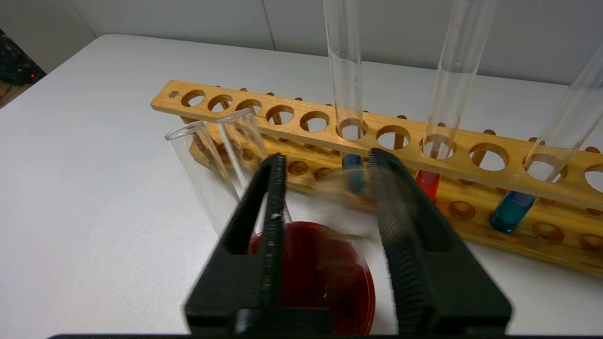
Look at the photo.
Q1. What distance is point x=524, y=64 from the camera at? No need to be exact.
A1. Around 333 millimeters

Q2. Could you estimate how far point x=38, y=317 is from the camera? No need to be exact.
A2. Around 261 millimeters

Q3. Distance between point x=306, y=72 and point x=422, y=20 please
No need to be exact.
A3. Around 152 millimeters

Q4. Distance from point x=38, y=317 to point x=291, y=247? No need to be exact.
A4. Around 249 millimeters

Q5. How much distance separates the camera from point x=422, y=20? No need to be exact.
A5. Around 342 millimeters

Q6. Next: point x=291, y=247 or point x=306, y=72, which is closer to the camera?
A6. Point x=291, y=247

